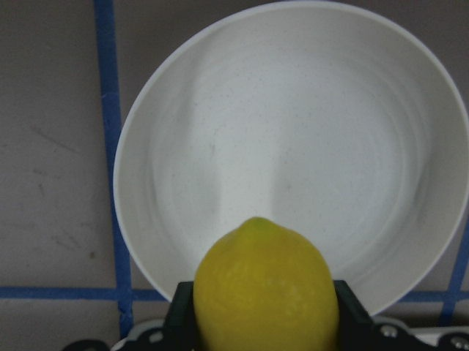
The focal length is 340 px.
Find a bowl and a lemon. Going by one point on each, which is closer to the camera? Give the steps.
Bowl: at (308, 116), depth ≈ 19.8 cm
Lemon: at (264, 292), depth ≈ 11.8 cm
Comparison: 11.8 < 19.8
Closer to the camera: lemon
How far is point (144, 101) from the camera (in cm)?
16.9
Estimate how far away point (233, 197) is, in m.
0.210
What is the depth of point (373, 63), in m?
0.184
